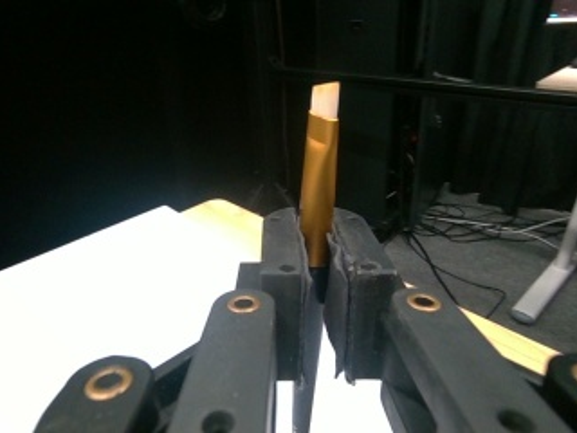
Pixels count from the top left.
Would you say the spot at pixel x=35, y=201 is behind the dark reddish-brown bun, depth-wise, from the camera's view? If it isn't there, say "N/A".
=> N/A
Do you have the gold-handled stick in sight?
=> Yep.
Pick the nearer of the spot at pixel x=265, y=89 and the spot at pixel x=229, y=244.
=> spot at pixel x=229, y=244
